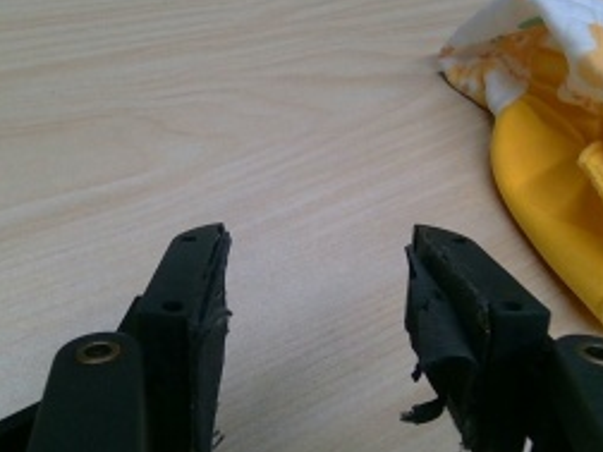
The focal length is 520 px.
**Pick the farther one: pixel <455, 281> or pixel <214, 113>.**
Pixel <214, 113>

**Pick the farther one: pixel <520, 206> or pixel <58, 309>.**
Pixel <520, 206>

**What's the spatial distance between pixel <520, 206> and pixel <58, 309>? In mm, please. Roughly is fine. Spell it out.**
One hundred forty-seven millimetres

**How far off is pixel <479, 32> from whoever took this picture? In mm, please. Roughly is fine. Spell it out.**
Two hundred six millimetres

